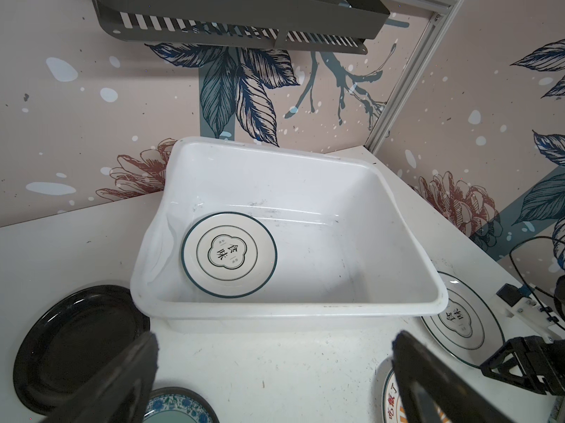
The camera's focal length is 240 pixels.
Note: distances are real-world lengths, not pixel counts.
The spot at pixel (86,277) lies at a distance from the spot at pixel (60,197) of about 17 centimeters.
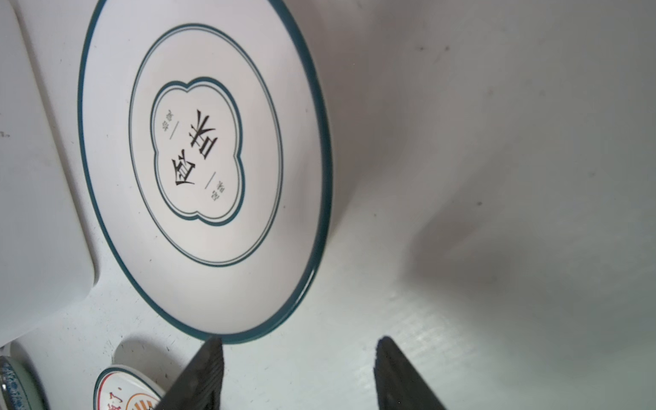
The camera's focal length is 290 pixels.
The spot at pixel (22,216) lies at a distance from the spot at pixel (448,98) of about 27 centimeters.
